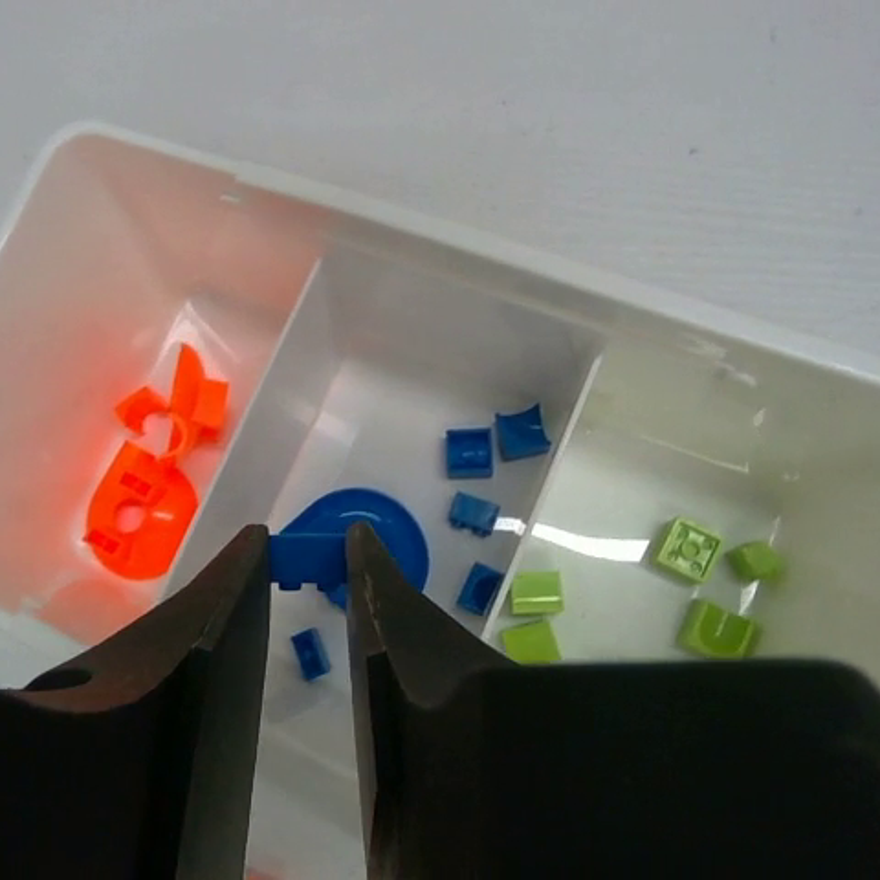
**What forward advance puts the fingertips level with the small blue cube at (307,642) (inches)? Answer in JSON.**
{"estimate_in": 1.0}

